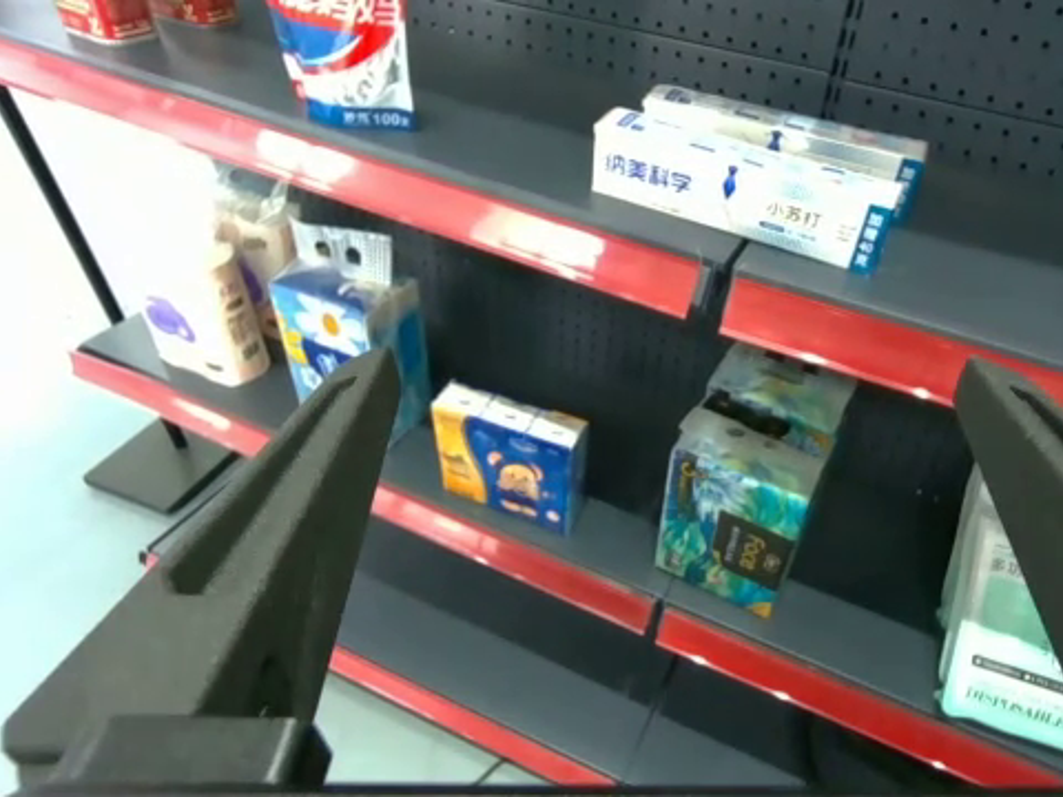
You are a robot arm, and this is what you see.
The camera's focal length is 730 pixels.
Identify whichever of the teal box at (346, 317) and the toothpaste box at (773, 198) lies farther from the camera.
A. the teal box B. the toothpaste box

A.

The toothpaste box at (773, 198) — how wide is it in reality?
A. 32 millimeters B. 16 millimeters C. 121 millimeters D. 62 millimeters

D.

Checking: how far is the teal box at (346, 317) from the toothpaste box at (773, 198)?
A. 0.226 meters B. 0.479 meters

B.

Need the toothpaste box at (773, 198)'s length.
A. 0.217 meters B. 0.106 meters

A.

